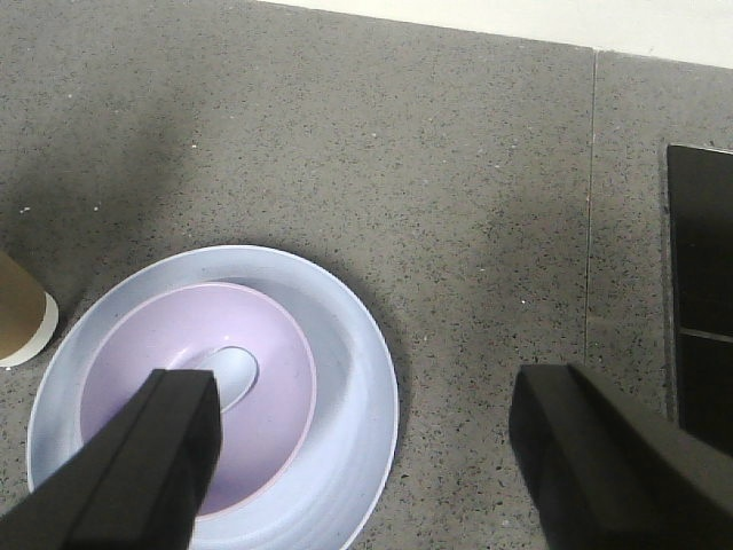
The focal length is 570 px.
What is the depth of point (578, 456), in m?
0.091
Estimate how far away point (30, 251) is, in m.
0.434
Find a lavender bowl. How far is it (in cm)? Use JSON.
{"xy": [176, 327], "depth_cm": 37.1}
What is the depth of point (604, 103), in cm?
50.7
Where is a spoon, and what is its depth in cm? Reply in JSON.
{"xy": [233, 366], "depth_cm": 37.9}
